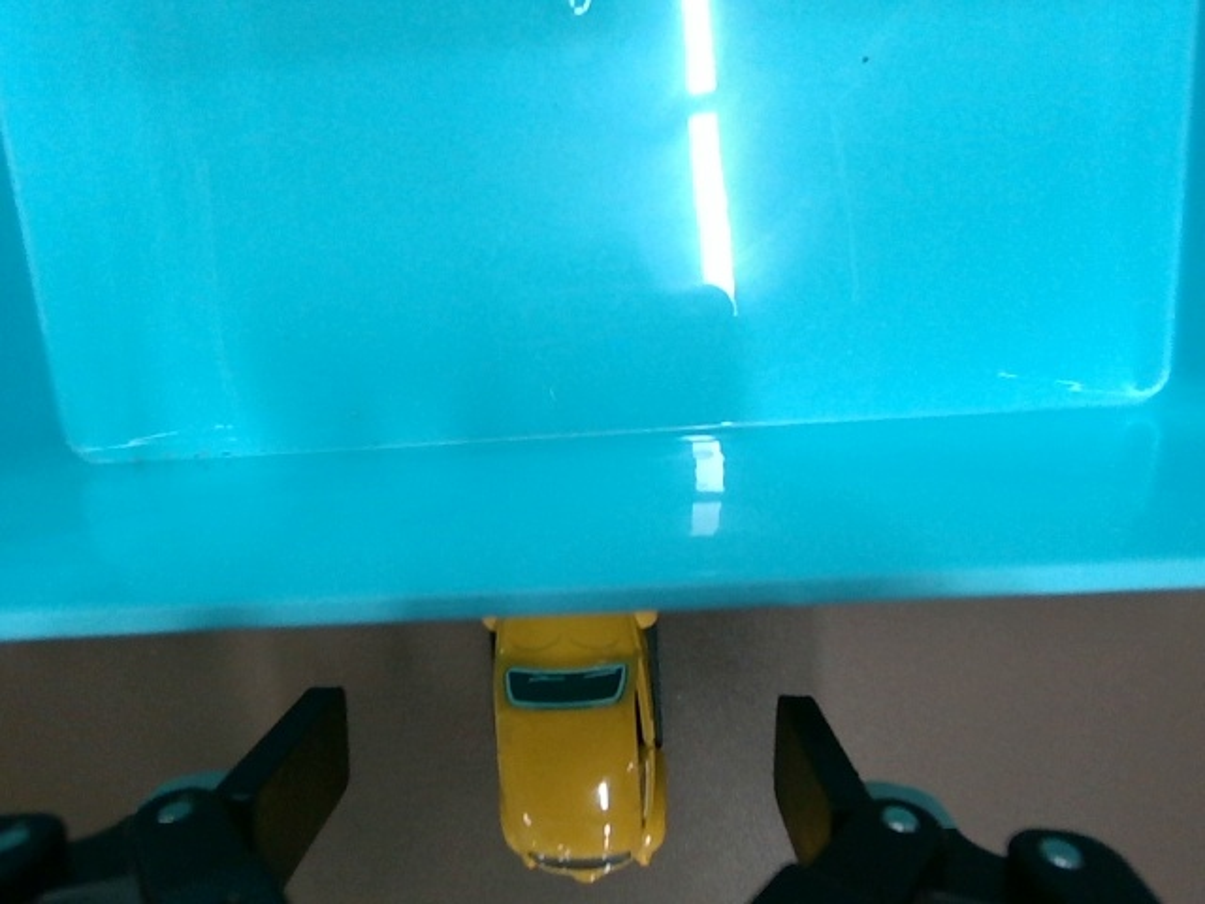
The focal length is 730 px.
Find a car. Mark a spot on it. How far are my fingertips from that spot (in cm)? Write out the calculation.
Where the fingertips would meet: at (562, 736), depth ~ 16.4 cm
Car: at (575, 773), depth ~ 18.2 cm
Ahead = object depth - fingertip depth = 18.2 - 16.4 = 1.8 cm
Right of the fingertips ~ 0.2 cm
Down from the fingertips ~ 1.6 cm
Straight-line distance = sqrt(ahead**2 + right**2 + down**2) = sqrt(1.8**2 + 0.2**2 + 1.6**2) = 2.4 cm
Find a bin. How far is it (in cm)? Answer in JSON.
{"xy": [565, 245], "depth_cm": 19.1}
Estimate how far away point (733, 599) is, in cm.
10.9
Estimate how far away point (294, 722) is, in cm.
13.2
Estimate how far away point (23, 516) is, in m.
0.16
